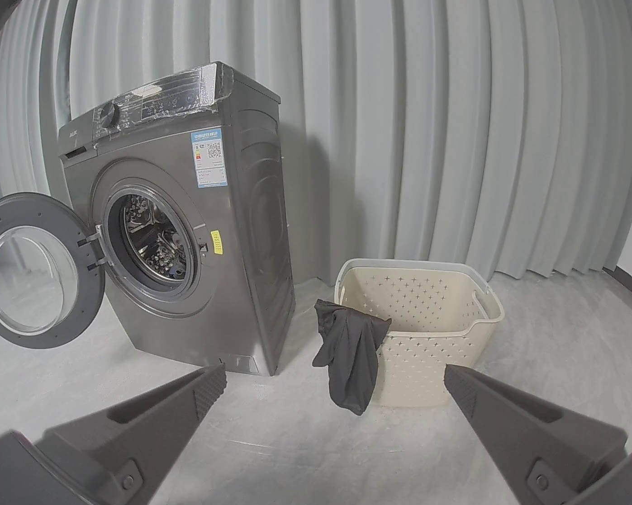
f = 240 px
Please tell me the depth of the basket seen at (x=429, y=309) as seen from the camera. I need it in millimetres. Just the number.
694
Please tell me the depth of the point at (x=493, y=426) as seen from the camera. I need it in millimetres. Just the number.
58
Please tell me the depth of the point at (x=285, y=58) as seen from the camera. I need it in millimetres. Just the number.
768
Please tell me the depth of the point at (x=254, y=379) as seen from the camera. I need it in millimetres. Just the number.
716
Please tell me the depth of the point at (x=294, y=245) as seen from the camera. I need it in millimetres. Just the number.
1107
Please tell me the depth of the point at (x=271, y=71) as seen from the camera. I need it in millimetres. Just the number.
773
